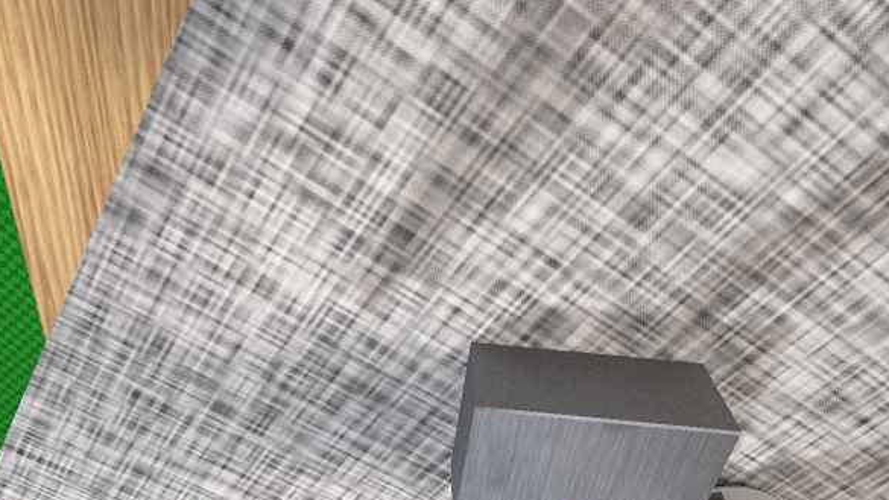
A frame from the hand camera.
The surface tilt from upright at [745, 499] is 0 deg.
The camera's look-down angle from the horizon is 61 deg.
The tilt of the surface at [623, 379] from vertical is 0 deg.
